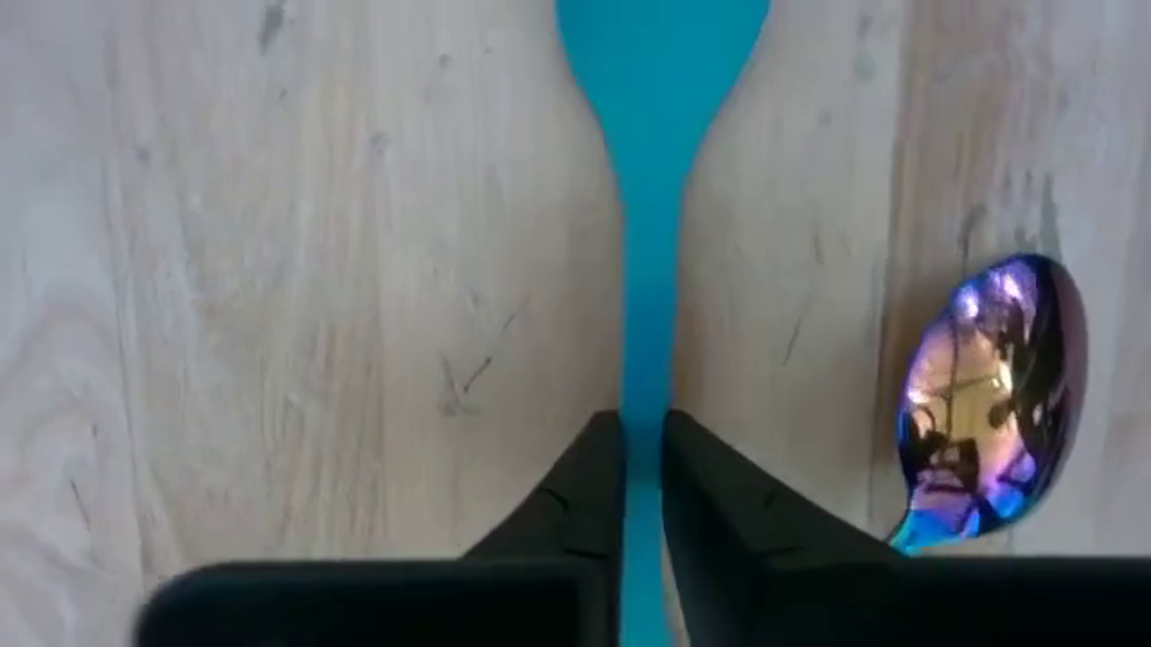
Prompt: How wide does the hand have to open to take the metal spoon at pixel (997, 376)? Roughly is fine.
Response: 29 millimetres

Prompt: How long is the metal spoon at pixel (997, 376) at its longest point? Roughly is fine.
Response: 43 millimetres

